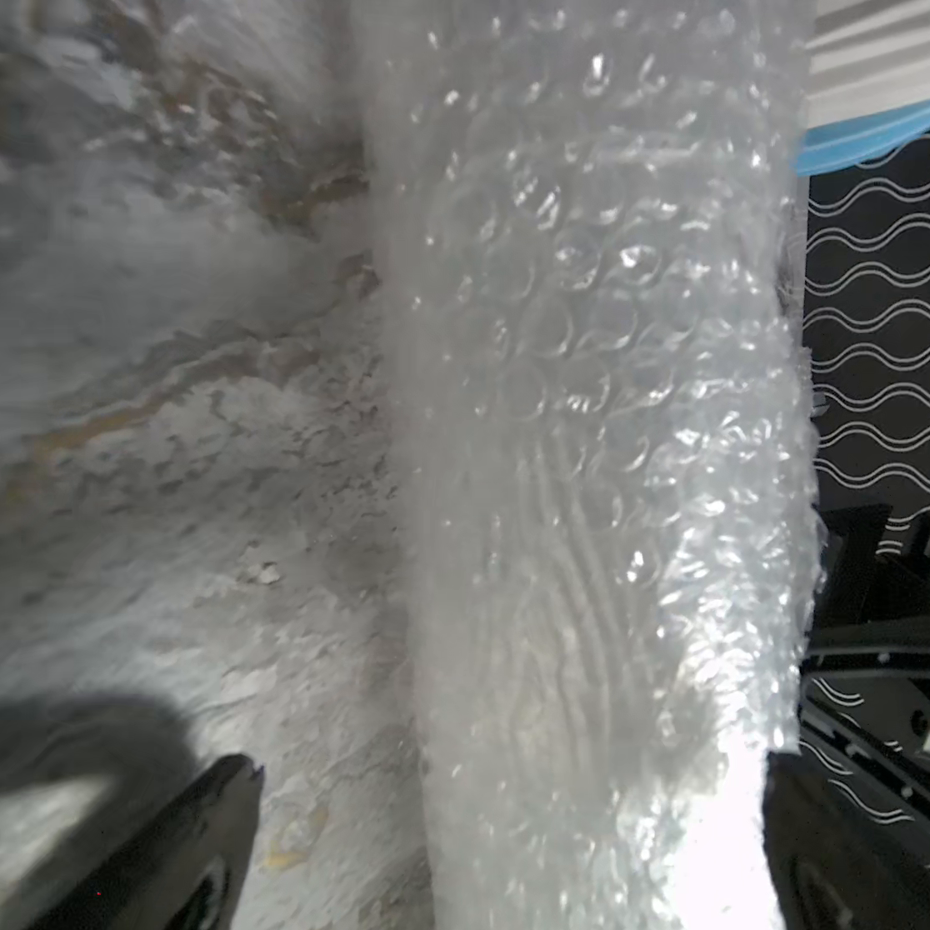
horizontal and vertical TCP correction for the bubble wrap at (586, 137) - right 1.1 centimeters and up 9.3 centimeters
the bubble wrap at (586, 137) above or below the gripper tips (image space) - above
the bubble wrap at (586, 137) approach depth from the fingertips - 3.9 centimeters
